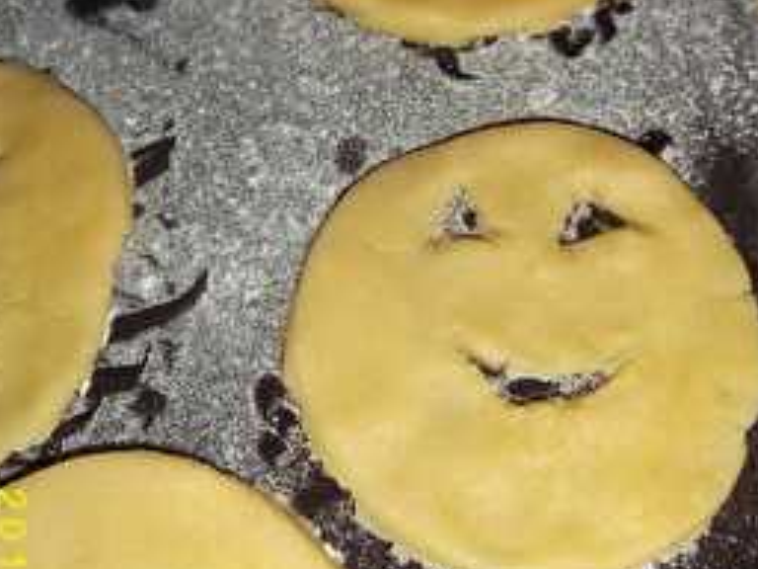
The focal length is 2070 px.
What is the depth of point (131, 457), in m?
0.287
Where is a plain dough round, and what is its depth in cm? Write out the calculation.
Position in the image: (510, 324)
Edges: (321, 229), (729, 484)
Size in pixels = sqrt((729 - 321)^2 + (484 - 229)^2) = 481 px
Physical size ≈ 6.9 cm
Depth = focal length * physical size / size in pixels = 2070 * 6.9 / 481 = 29.7 cm
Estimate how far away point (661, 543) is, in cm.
28.5
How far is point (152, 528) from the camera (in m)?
0.282
